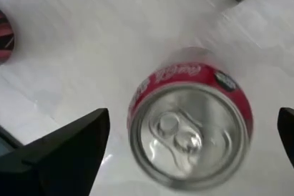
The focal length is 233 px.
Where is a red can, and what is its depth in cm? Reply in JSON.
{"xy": [190, 131], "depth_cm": 10.8}
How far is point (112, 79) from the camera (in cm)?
23.4
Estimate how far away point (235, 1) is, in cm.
20.5
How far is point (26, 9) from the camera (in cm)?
22.8
